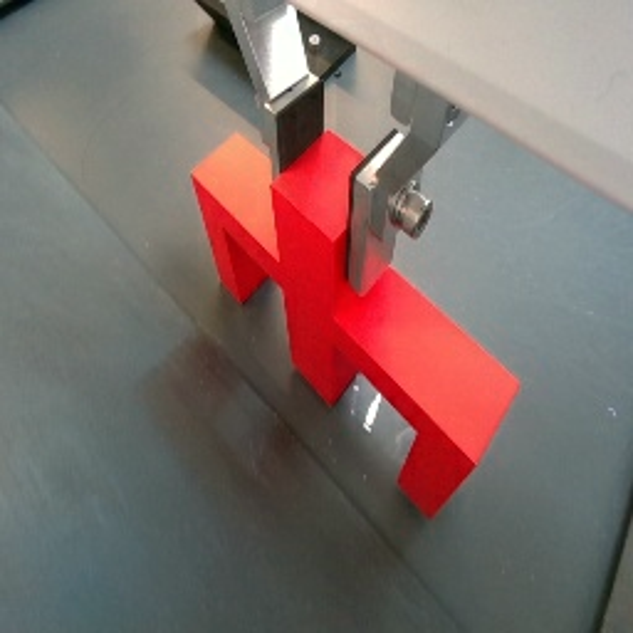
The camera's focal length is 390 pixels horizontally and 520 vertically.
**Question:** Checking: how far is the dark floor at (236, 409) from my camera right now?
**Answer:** Its depth is about 8.2 inches.

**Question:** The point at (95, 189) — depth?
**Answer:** Around 10.8 inches.

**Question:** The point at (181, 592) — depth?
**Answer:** It's 7.0 inches away.

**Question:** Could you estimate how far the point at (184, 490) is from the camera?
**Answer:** About 7.6 inches.

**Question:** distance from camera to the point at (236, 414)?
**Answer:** Roughly 8.2 inches from the viewpoint.

